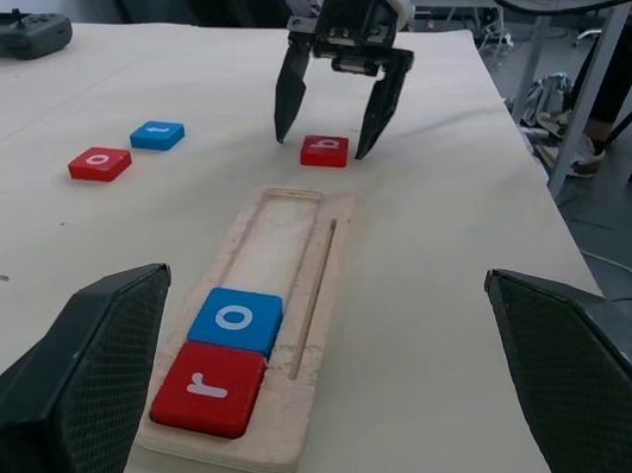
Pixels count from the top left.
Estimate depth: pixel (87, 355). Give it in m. I'd say 0.062m.
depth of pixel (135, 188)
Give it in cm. It's 31.2cm away.
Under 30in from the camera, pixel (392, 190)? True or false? true
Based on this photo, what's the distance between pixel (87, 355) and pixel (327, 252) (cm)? They're about 19.3cm apart.
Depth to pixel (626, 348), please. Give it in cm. About 6.6cm from the camera.
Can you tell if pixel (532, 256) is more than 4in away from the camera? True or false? true
